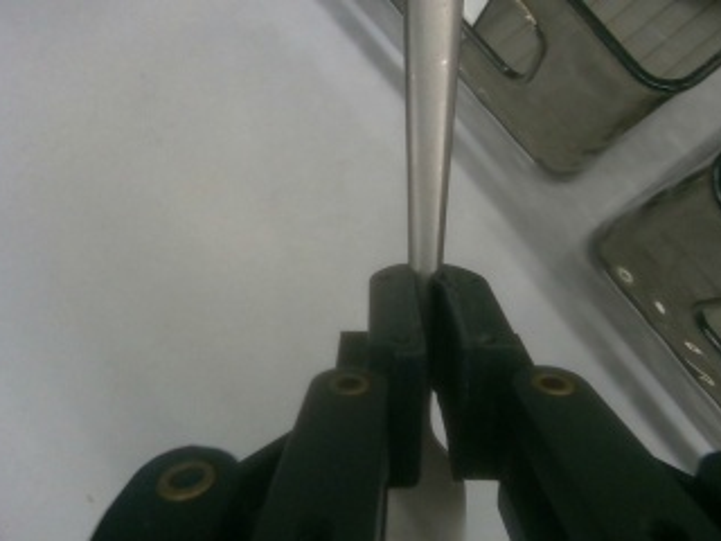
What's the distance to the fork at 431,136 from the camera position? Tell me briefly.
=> From where the picture was taken, the fork at 431,136 is about 8.2 centimetres away.
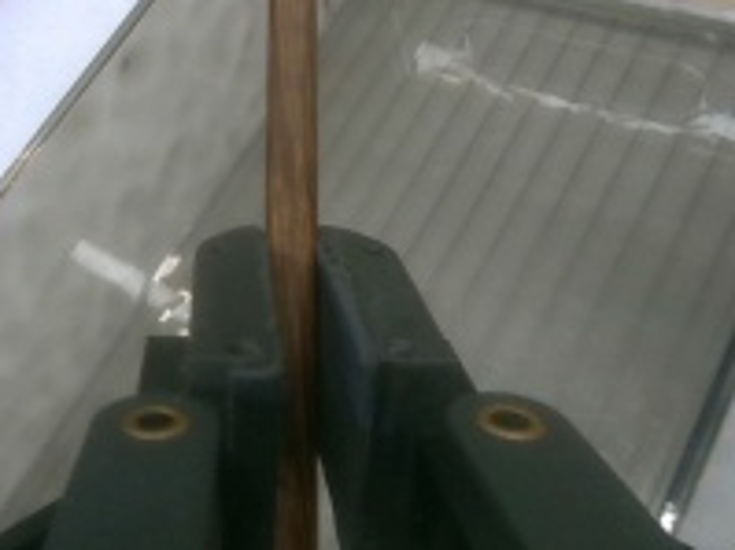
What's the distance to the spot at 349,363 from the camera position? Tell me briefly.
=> From where the picture was taken, the spot at 349,363 is about 7.8 centimetres away.
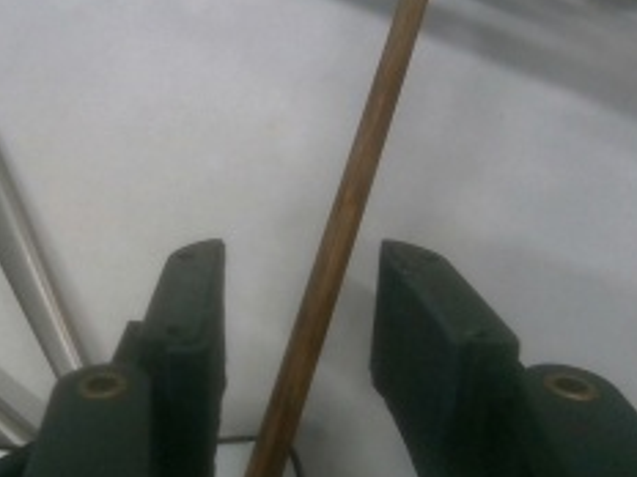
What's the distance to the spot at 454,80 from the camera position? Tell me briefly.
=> From where the picture was taken, the spot at 454,80 is about 13.6 centimetres away.
